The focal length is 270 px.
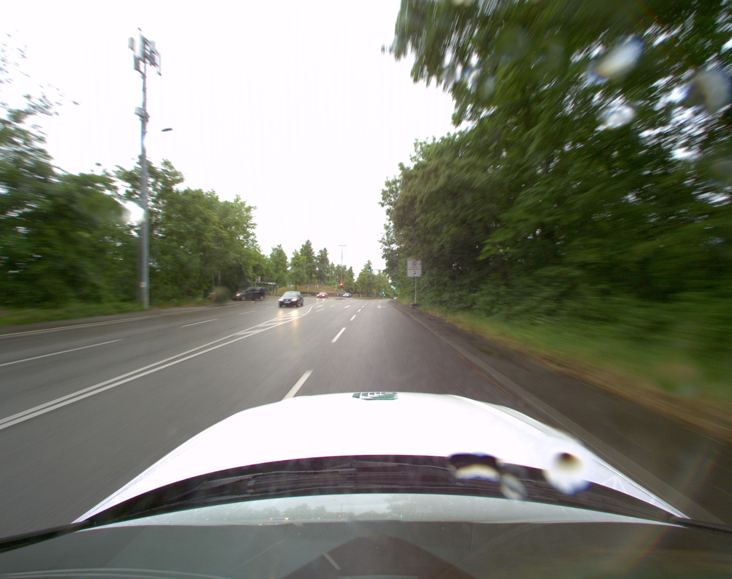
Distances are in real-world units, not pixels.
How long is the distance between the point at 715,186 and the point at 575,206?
188 inches

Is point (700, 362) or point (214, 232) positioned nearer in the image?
point (700, 362)

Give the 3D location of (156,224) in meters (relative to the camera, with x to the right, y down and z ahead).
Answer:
(-15.86, -4.59, 20.28)

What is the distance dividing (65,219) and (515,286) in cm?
1992

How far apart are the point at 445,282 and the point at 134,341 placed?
49.5ft

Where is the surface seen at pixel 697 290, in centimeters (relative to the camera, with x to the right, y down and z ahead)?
(647, 5, 542)

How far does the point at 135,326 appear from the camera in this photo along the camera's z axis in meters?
11.3

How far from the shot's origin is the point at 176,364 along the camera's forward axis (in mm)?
5579

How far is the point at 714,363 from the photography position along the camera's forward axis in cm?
384

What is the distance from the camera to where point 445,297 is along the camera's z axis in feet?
51.8

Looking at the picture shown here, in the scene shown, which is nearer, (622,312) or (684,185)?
(684,185)

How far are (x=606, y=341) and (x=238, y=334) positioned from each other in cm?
988

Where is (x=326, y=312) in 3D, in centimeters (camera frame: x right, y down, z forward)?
(-301, 165, 1857)

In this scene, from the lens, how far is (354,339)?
8323 millimetres

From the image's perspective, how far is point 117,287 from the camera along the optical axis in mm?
18282

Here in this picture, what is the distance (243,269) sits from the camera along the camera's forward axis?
38.4 meters

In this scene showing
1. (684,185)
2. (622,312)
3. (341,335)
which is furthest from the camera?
(341,335)

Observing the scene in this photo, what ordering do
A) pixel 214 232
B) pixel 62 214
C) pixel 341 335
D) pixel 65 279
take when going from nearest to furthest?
pixel 341 335 → pixel 62 214 → pixel 65 279 → pixel 214 232

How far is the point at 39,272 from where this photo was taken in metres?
12.2

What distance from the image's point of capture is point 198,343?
770 centimetres

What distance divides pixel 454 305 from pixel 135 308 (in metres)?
18.9

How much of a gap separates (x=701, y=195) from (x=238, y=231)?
3356 centimetres

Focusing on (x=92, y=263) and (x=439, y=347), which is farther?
(x=92, y=263)
